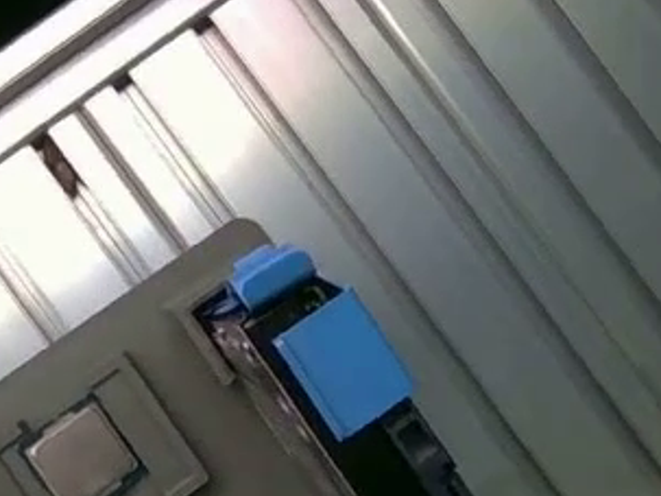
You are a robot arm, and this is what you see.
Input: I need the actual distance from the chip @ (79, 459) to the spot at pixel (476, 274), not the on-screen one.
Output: 17.3 cm
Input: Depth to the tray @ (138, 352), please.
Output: 32.5 cm
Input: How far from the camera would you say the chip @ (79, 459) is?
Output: 31.0 cm
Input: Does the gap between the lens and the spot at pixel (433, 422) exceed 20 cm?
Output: yes
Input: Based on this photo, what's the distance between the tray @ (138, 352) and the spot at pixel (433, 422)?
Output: 12.1 cm
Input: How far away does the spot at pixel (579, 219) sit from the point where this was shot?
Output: 36.9 cm
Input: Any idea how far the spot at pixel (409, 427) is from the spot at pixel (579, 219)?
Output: 20.2 cm
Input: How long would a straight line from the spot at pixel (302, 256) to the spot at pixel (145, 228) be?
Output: 17.1 cm
